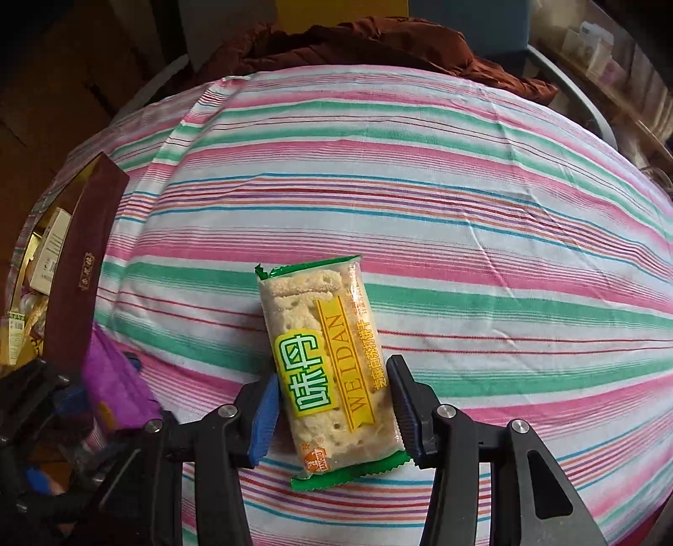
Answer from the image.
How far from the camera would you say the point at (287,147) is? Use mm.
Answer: 180 mm
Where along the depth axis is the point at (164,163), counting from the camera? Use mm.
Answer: 207 mm
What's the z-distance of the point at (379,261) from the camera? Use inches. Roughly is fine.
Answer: 6 in
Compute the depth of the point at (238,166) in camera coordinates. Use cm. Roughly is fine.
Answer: 18 cm
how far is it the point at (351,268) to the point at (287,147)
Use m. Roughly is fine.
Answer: 0.13 m
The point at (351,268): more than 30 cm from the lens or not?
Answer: No
